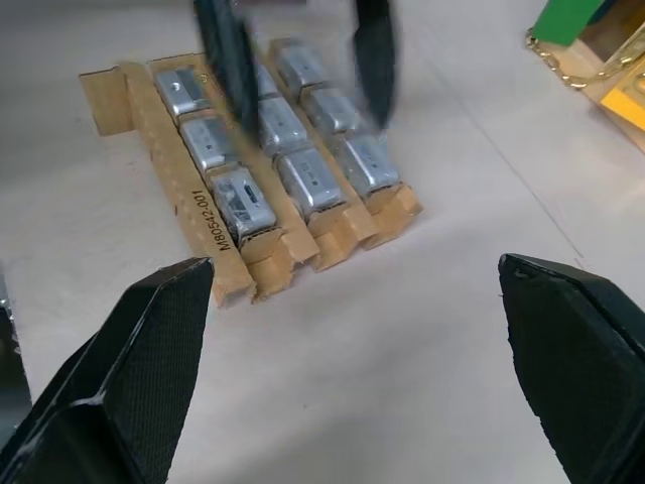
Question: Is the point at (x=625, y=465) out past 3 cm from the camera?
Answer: yes

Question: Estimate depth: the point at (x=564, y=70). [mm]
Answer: about 449 mm

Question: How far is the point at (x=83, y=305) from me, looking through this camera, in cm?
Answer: about 24.1 cm

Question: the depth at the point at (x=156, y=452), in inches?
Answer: about 2.6 in

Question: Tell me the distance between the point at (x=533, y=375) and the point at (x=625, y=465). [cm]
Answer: about 2.3 cm

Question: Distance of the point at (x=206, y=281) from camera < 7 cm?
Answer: no

